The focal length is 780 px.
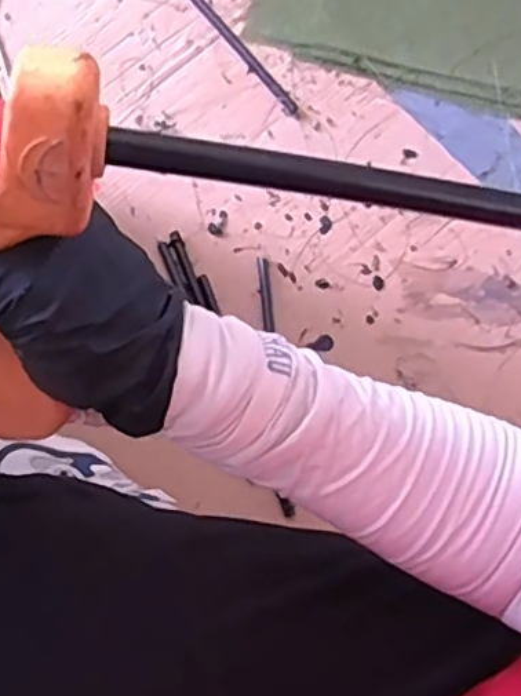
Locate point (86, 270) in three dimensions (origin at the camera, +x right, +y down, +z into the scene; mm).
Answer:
(-60, -26, 263)

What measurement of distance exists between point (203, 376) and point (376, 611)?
0.549 feet

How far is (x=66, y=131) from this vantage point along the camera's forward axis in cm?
21.6

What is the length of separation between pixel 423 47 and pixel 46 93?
0.840m

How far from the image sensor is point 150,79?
902mm

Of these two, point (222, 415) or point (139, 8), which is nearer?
point (222, 415)

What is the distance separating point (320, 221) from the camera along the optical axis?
88.5 cm

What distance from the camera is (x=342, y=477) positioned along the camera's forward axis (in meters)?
0.331

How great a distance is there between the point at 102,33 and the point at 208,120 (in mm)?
162

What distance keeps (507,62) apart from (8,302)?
873 mm

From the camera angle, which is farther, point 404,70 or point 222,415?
point 404,70

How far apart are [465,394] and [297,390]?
23.58 inches

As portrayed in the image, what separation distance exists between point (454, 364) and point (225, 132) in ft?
1.165

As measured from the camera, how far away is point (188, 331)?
0.285m

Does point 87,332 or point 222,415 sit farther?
point 222,415

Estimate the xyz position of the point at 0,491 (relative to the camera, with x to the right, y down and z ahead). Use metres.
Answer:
(-0.124, 0.068, 0.354)

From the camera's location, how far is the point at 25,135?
21.5cm

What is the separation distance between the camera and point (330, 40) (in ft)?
3.107

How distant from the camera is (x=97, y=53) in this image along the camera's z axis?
90.5cm

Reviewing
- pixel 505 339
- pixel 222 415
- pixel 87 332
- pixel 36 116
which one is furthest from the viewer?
pixel 505 339

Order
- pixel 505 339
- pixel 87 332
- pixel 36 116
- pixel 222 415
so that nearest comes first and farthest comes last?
pixel 36 116, pixel 87 332, pixel 222 415, pixel 505 339

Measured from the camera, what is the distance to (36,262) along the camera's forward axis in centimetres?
24.9

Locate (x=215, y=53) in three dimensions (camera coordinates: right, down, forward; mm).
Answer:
(-57, -332, 924)
